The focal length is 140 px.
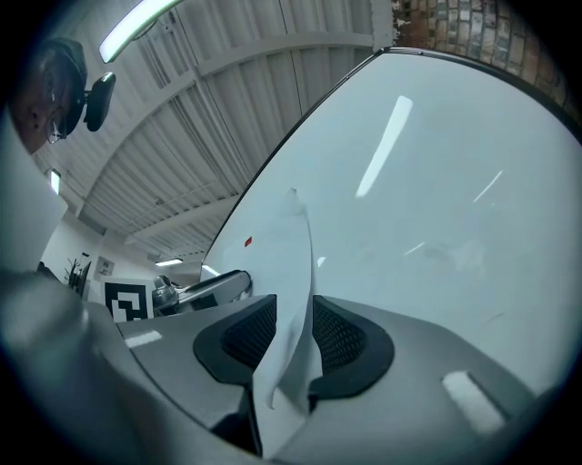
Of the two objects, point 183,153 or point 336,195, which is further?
point 183,153

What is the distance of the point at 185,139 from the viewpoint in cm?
106.6

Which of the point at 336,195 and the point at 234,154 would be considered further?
the point at 234,154

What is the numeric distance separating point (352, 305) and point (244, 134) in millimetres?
1577

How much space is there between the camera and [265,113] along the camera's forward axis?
3.362 feet

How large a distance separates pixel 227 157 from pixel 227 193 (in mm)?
593

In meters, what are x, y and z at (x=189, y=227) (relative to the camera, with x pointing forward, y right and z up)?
(2.378, -2.028, 0.081)

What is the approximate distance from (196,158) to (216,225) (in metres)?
1.45

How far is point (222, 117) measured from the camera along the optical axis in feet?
3.20

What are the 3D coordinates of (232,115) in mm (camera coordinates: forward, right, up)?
(984, -542, 1070)

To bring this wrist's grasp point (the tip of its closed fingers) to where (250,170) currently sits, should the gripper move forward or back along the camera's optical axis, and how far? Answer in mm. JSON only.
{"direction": "forward", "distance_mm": 1434}

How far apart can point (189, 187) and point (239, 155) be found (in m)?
0.91

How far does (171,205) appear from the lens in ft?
5.93

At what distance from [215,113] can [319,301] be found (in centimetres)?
157.0

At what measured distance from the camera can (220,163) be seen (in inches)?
55.33

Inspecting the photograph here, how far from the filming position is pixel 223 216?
87.71 inches

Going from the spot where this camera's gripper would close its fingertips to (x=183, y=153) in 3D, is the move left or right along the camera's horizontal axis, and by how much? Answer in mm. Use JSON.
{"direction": "left", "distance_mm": 1216}

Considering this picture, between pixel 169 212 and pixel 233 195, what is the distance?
128.7 cm

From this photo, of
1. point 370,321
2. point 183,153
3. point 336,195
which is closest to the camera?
point 370,321

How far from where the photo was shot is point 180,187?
61.77 inches

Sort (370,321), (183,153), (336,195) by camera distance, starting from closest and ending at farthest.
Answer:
(370,321)
(336,195)
(183,153)

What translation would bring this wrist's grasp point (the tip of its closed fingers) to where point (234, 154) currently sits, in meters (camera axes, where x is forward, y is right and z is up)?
(1.222, -0.618, 0.897)

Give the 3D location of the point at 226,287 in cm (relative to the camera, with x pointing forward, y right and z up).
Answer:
(17.6, -9.1, -7.9)

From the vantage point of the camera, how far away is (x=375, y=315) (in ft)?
0.22

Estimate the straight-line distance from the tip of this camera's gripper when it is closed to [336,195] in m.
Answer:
0.11

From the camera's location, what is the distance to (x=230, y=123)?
1039 mm

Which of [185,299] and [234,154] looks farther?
[234,154]
